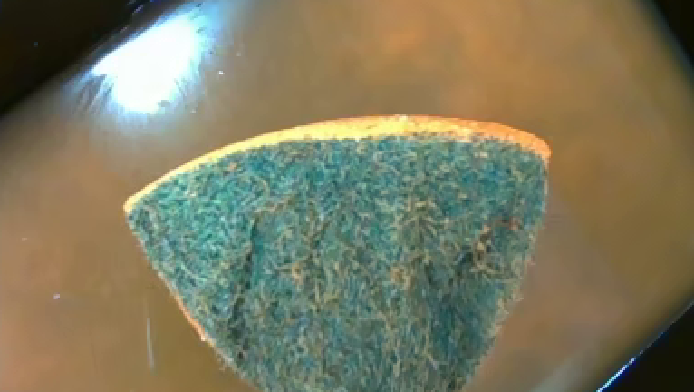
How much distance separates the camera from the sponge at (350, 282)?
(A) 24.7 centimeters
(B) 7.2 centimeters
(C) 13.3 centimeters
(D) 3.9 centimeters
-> (B)
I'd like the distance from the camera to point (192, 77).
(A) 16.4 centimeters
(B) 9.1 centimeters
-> (A)
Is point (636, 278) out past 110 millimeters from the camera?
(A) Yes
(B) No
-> (A)
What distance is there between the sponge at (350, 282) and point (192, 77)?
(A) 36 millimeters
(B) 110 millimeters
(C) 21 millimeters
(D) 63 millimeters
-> (B)
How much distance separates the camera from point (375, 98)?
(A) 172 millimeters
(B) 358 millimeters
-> (A)
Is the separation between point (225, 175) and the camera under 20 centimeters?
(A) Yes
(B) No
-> (A)
